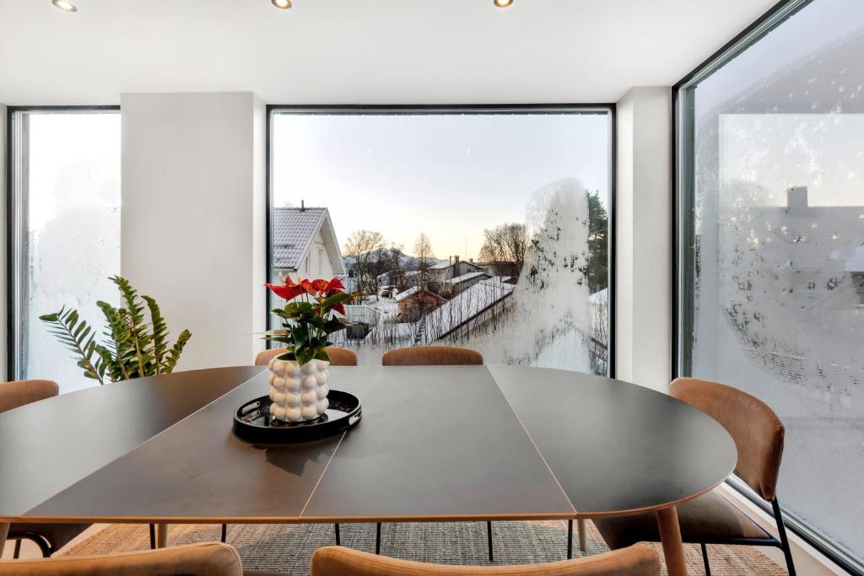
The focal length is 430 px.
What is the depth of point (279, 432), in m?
1.177
